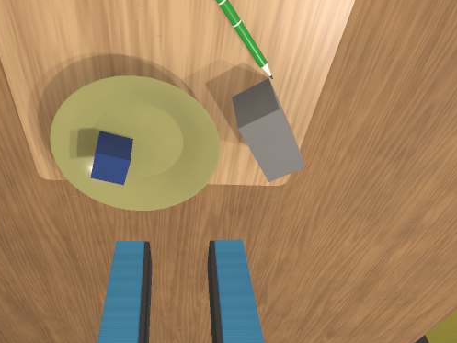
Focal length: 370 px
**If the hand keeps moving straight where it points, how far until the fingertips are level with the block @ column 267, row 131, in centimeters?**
17.0 centimeters from the fingertips.

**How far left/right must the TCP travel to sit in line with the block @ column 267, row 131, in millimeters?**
Roughly 70 millimeters right for the block @ column 267, row 131.

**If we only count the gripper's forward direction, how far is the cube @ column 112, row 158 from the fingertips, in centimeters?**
It's 17.8 centimeters.

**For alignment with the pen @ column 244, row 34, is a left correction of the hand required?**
No.

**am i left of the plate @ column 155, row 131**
No.

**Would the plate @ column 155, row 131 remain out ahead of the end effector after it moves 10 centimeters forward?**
Yes.

